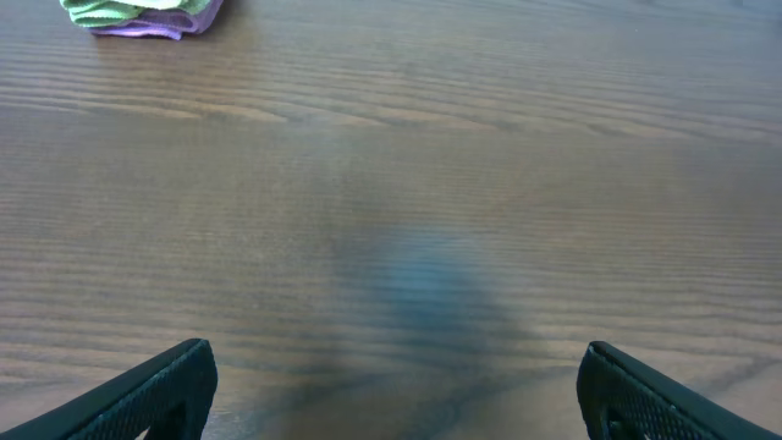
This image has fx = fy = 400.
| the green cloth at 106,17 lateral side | left |
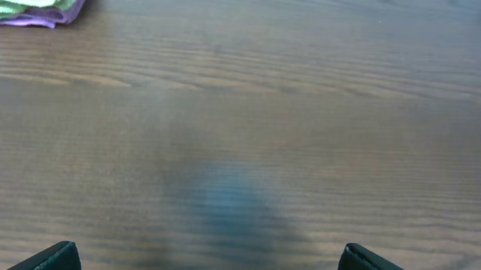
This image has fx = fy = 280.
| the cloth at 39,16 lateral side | left |
